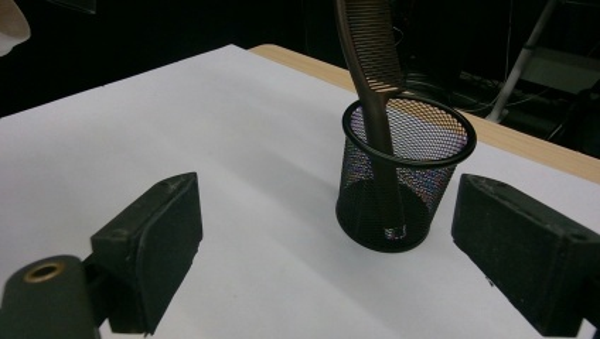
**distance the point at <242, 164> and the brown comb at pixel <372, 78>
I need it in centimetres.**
17.2 cm

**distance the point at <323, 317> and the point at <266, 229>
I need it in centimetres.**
8.7 cm

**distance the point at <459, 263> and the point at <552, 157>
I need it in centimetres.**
24.3 cm

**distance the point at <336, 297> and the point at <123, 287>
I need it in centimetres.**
18.5 cm

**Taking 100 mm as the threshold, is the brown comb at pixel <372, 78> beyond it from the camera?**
Yes

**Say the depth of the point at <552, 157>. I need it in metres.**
0.374 m

